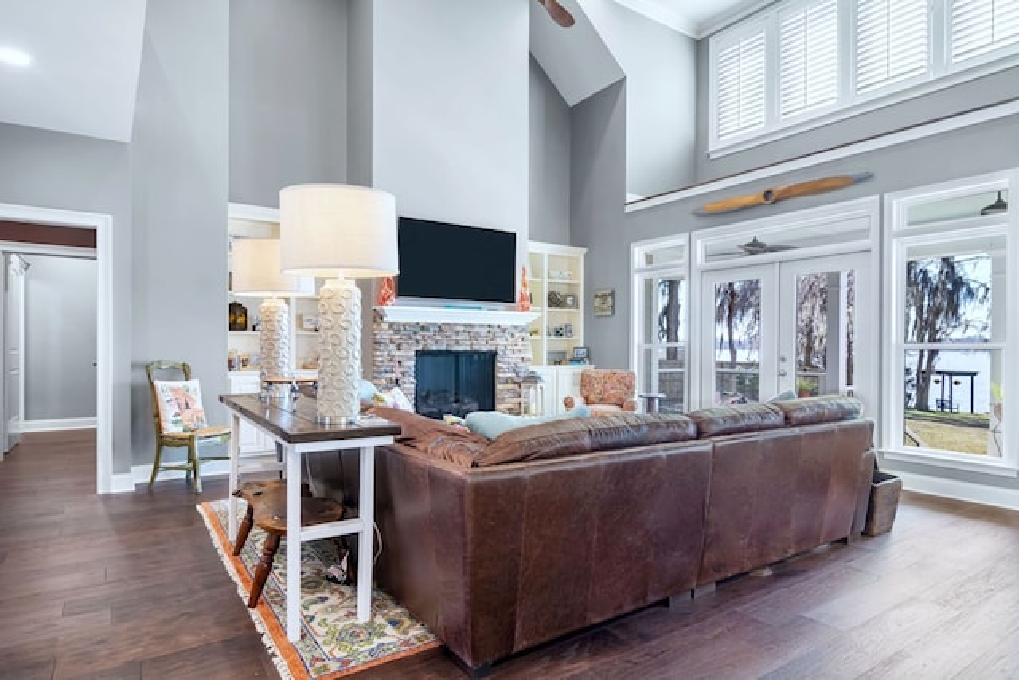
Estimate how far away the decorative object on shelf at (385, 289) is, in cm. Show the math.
Edge pixels: (386, 277), (386, 306)
Physical span: about 29.1 cm
Span in the image = 306 - 277 = 29 px
Focal length: about 600 px
Depth = focal length * physical span / span in the image = 600 * 29.1 / 29 = 602.1 cm
